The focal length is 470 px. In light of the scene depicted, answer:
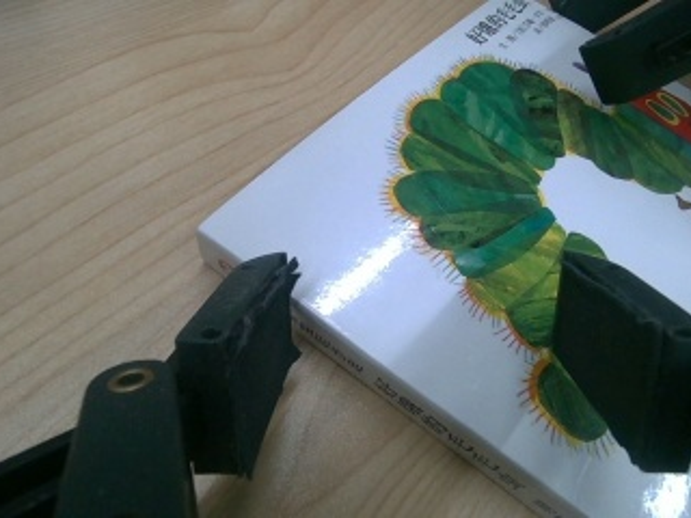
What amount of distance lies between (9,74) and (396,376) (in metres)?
0.145

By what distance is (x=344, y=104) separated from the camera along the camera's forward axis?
0.163m

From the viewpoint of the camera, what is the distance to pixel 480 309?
98 millimetres

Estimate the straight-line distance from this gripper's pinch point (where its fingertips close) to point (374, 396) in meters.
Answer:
0.029

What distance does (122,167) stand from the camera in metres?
0.134

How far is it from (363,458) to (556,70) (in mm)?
152

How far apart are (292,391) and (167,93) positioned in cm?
10.3

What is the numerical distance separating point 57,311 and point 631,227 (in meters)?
0.148

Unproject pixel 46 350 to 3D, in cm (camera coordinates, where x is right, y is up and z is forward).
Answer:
(-6.5, -2.0, 10.6)

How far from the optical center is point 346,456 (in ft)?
0.342

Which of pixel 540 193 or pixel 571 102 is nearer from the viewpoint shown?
pixel 540 193

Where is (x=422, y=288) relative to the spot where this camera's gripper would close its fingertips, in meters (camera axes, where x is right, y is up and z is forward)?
(-0.002, 0.000, -0.013)

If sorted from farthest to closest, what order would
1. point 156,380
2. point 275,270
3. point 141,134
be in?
1. point 141,134
2. point 275,270
3. point 156,380

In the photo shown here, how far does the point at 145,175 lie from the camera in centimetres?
13.4

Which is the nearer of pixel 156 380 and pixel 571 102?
pixel 156 380

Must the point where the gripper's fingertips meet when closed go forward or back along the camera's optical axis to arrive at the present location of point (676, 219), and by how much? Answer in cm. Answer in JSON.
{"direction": "forward", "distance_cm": 2.0}

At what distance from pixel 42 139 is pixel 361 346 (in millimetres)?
110

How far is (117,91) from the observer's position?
148 millimetres

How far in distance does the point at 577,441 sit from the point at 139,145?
134 mm

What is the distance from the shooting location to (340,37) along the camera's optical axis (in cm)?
18.2

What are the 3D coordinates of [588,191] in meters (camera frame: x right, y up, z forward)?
(0.071, 0.020, 0.132)

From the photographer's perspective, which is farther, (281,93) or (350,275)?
(281,93)

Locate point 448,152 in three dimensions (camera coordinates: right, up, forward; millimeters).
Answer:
(29, 30, 131)

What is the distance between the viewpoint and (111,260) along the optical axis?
11.9 centimetres

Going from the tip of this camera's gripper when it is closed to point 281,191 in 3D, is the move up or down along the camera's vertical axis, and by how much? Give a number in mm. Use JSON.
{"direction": "up", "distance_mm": 22}

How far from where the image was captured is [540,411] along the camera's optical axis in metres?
0.088

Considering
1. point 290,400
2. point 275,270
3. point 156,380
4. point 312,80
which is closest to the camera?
point 156,380
